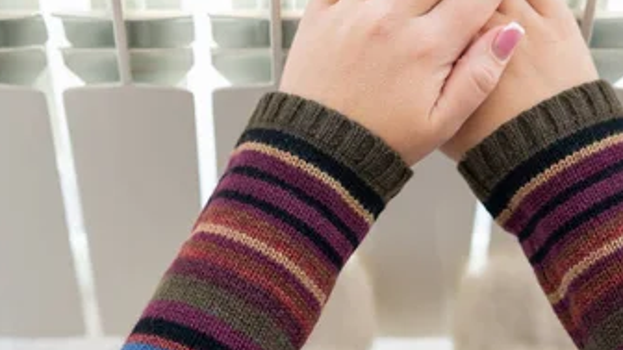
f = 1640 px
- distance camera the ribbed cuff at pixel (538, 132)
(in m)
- Approx. 0.847 metres.
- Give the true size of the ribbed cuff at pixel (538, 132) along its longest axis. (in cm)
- Approx. 9.0 centimetres.
